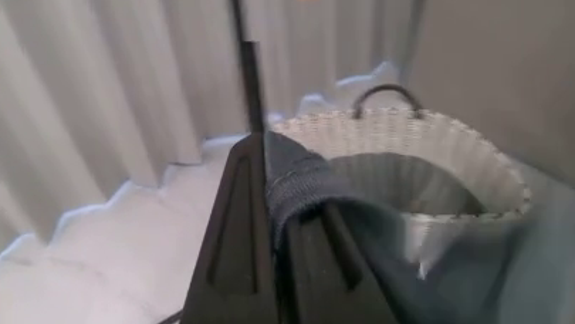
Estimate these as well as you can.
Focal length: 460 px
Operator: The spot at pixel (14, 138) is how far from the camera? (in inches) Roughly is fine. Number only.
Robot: 50
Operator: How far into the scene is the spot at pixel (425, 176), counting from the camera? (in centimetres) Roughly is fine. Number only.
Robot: 117
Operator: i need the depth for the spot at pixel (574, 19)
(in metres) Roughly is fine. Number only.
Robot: 1.33
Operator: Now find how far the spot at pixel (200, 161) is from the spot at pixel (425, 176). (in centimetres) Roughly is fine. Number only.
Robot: 81
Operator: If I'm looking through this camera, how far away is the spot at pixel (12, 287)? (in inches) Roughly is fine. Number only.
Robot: 52
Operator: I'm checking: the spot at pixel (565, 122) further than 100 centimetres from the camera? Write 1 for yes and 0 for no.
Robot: 1
